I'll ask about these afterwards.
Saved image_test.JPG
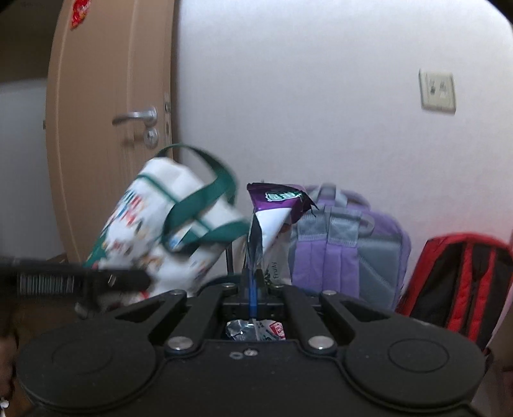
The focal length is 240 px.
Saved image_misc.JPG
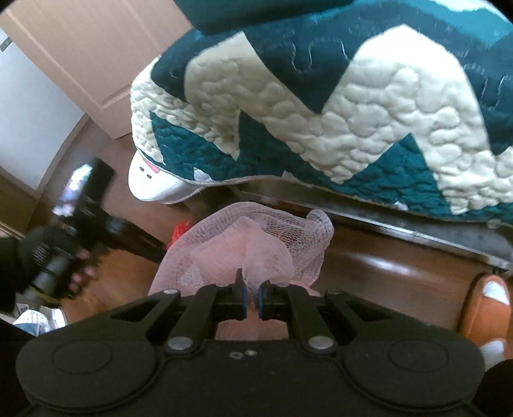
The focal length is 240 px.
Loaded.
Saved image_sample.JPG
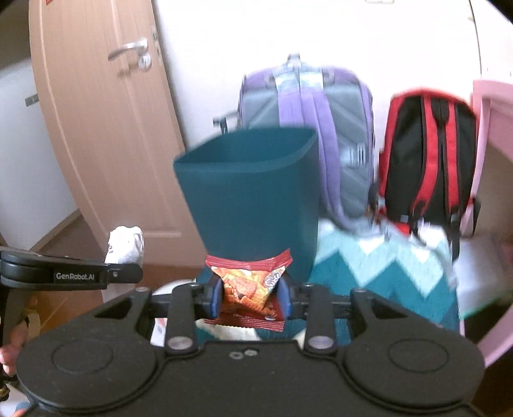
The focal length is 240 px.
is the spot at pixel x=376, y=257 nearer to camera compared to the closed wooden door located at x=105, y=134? Yes.
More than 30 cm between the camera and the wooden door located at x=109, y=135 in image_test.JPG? Yes.
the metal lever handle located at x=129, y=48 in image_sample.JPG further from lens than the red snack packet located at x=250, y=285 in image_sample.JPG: Yes.
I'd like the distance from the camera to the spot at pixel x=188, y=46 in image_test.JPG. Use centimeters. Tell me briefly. Maybe 59.0 cm.
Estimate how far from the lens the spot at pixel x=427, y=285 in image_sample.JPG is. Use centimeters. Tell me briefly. 39.0 cm, roughly.
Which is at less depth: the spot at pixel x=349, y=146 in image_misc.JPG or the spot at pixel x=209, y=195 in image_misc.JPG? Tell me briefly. The spot at pixel x=349, y=146 in image_misc.JPG, it seems.
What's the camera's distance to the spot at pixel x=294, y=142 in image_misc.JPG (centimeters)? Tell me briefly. 21.6 cm, roughly.
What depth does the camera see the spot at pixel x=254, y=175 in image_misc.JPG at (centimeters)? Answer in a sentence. It's roughly 33.2 cm from the lens.
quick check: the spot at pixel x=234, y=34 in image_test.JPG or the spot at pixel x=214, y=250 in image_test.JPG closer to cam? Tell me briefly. The spot at pixel x=214, y=250 in image_test.JPG, it seems.
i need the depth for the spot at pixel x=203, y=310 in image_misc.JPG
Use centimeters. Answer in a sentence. It's roughly 7.5 cm from the lens.
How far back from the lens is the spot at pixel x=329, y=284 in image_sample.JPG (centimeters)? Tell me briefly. Looks like 46.6 cm.
